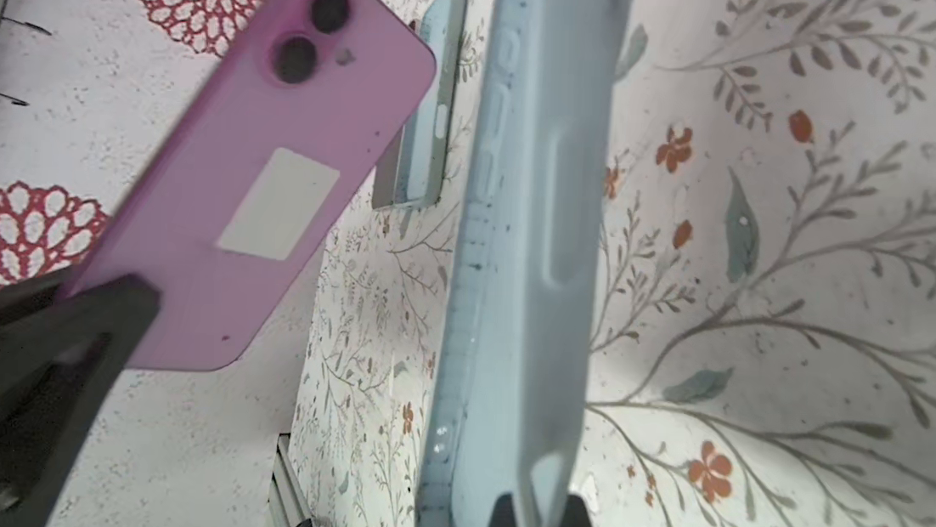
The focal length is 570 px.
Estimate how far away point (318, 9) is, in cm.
18.0
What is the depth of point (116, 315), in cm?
17.4
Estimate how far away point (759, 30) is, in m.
0.18
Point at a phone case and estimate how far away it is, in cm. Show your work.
Pixel: (256, 172)
Endpoints: (176, 124), (327, 230)
Size in the image = √((327 - 176)² + (230 - 124)²) = 184 px
Physical size ≈ 6.6 cm
Depth = focal length × physical size / size in the image = 570 × 6.6 / 184 = 20.4 cm
